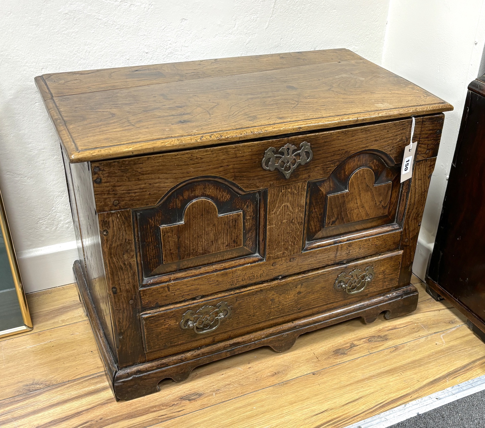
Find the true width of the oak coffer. 2.0 ft
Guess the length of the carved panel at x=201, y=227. 0.7 ft
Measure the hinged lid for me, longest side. 2.1 ft
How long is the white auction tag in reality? 0.4 ft
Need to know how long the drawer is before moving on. 1.5 ft
